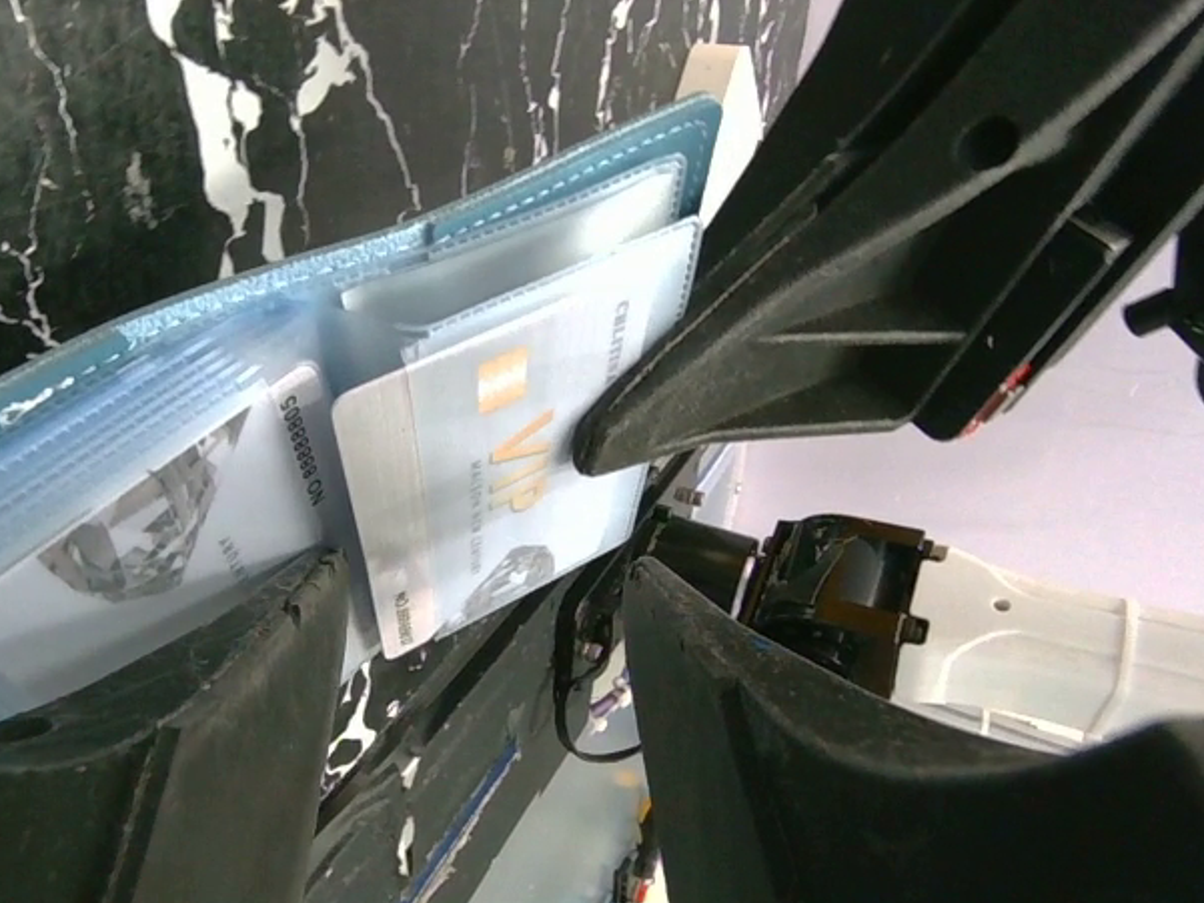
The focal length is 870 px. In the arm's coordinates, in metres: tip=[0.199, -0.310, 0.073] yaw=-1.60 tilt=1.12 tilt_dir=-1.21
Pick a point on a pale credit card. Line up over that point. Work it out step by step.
Pale credit card: pixel (483, 515)
Where the gripper would land: (427, 554)
Error right in the image ≈ 0.009 m
Error up in the image ≈ 0.005 m
Image right, in the arm's axes = (cos(yaw), sin(yaw)) = (cos(-1.60), sin(-1.60)) = (-0.029, -1.000)
Image up, in the arm's axes = (-sin(yaw), cos(yaw)) = (1.000, -0.029)
Move = error right × image right + error up × image up = 0.009 × (-0.029, -1.000) + 0.005 × (1.000, -0.029) = (0.005, -0.009) m
New position = tip + move = (0.199, -0.310) + (0.005, -0.009) = (0.204, -0.319) m
Distance to move = √(0.005² + (-0.009)²) = 0.010 m
Lined up before the move (within 0.02 m)? 0.010 < 0.02, so yes
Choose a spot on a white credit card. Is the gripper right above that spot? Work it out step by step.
White credit card: pixel (165, 555)
Where the gripper would land: (427, 554)
Error right in the image ≈ -0.041 m
Error up in the image ≈ 0.020 m
Image right, in the arm's axes = (cos(yaw), sin(yaw)) = (cos(-1.60), sin(-1.60)) = (-0.029, -1.000)
Image up, in the arm's axes = (-sin(yaw), cos(yaw)) = (1.000, -0.029)
Move = error right × image right + error up × image up = -0.041 × (-0.029, -1.000) + 0.020 × (1.000, -0.029) = (0.021, 0.040) m
New position = tip + move = (0.199, -0.310) + (0.021, 0.040) = (0.220, -0.270) m
Distance to move = √(0.021² + 0.040²) = 0.045 m
Lined up (within 0.02 m)? 0.045 ≥ 0.02, so no
